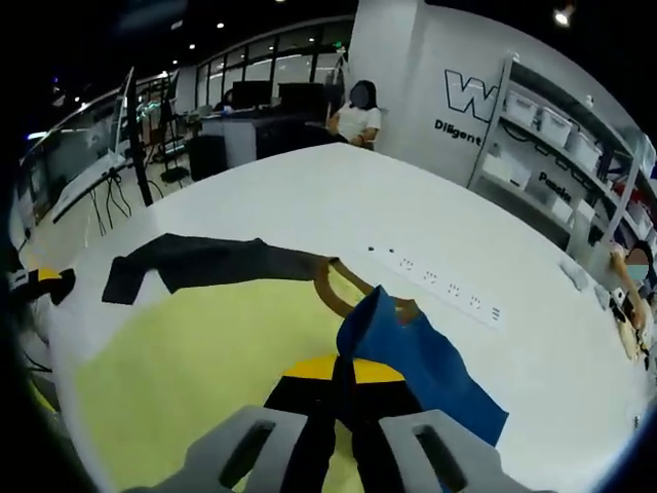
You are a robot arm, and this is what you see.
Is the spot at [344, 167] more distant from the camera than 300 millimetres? yes
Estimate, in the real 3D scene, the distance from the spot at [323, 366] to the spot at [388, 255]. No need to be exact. 265 millimetres
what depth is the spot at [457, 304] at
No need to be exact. 278 millimetres
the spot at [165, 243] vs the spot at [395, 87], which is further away the spot at [395, 87]
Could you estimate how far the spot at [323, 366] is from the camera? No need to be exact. 91 millimetres
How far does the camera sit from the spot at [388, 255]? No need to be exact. 337 millimetres
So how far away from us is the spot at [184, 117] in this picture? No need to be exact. 2852 millimetres
